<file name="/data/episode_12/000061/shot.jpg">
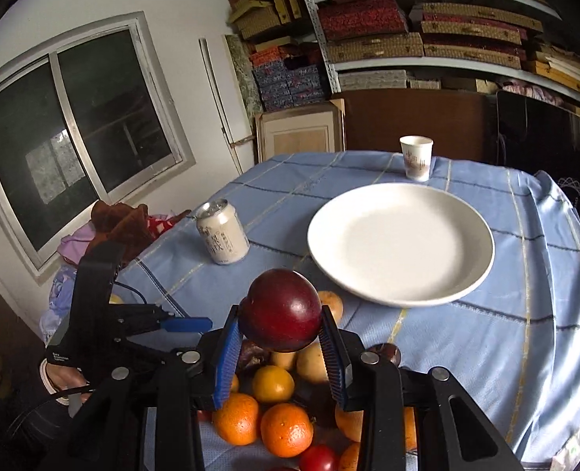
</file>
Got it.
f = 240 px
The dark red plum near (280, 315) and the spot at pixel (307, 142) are 145.1 cm apart.
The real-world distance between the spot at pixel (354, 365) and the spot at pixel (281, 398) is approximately 13.2 cm.
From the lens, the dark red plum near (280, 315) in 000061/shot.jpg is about 9.7 cm away.
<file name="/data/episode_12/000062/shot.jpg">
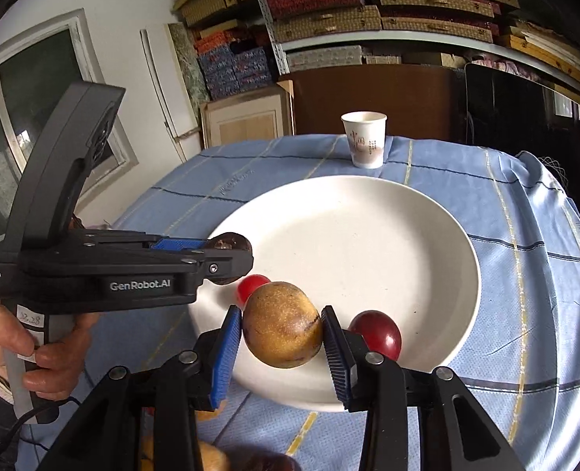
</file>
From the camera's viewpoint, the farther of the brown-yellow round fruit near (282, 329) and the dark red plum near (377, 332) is the dark red plum.
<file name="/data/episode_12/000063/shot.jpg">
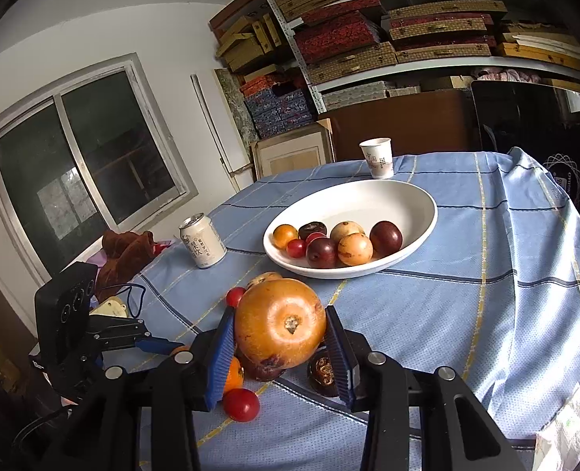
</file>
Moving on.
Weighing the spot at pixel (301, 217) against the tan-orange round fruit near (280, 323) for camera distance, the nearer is the tan-orange round fruit near (280, 323).
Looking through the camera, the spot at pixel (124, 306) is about 36.1 cm away.
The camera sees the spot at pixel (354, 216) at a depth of 39.4 cm.
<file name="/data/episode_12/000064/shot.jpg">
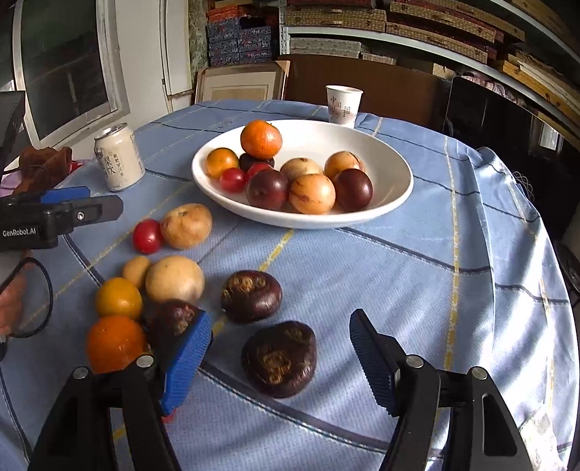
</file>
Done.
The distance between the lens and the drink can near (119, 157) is 25.7 cm.
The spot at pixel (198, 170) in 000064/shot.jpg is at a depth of 24.6 cm.
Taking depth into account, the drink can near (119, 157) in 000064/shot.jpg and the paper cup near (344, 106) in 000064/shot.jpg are 39.7 cm apart.
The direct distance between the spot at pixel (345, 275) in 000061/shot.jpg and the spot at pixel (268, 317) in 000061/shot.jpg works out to 19.8 cm.
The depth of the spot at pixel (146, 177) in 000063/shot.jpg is 133.6 cm.
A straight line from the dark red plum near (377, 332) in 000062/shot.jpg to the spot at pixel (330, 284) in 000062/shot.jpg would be 8.6 cm long.
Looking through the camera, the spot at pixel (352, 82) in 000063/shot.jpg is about 118.3 cm away.
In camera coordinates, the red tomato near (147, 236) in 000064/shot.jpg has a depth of 18.5 cm.
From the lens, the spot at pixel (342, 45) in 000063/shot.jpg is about 96.1 cm away.
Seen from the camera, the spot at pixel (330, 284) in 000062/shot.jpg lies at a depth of 21.0 cm.
